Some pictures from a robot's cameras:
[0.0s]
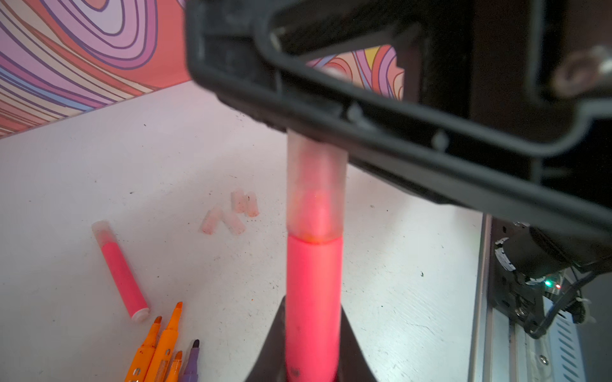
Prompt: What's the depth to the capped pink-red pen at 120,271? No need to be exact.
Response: 241 millimetres.

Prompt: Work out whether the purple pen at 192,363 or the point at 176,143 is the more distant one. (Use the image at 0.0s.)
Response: That's the point at 176,143.

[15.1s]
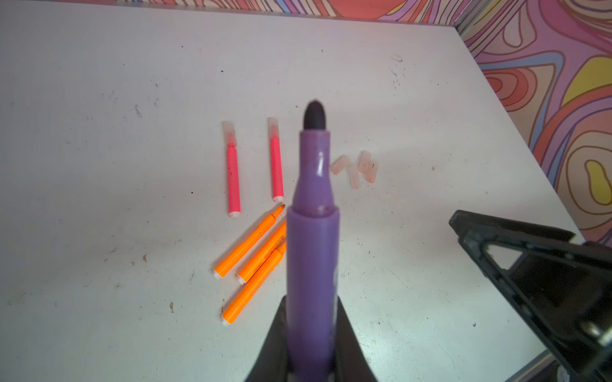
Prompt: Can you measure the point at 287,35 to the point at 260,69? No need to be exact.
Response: Just about 112 millimetres.

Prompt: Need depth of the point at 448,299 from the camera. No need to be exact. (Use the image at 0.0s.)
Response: Its depth is about 302 millimetres.

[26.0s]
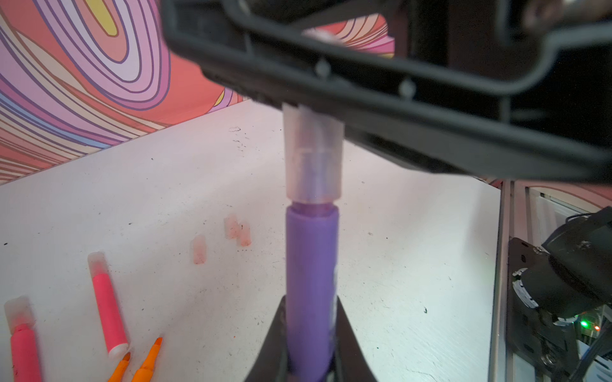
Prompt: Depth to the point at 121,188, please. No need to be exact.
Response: It's about 375 millimetres away.

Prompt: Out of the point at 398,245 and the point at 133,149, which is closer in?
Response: The nearer one is the point at 398,245.

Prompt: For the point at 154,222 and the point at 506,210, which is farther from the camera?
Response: Probably the point at 506,210.

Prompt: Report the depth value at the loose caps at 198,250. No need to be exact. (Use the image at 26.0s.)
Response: 310 millimetres from the camera.

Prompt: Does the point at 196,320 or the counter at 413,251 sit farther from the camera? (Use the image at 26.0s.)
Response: The counter at 413,251, I'd say.

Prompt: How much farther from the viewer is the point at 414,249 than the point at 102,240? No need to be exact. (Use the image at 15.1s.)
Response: The point at 414,249 is farther by 99 millimetres.

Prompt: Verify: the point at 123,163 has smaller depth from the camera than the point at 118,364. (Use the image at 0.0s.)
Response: No.

